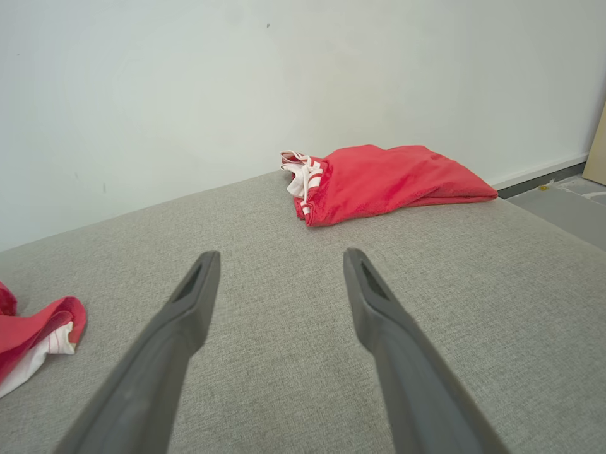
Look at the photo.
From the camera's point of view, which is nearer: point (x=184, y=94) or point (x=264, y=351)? Point (x=264, y=351)
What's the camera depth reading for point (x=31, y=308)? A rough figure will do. Approximately 263 millimeters
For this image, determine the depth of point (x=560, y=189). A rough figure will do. Approximately 943 millimeters
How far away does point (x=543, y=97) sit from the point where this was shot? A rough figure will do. Approximately 814 millimeters
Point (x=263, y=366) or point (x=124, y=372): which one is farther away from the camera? Point (x=263, y=366)
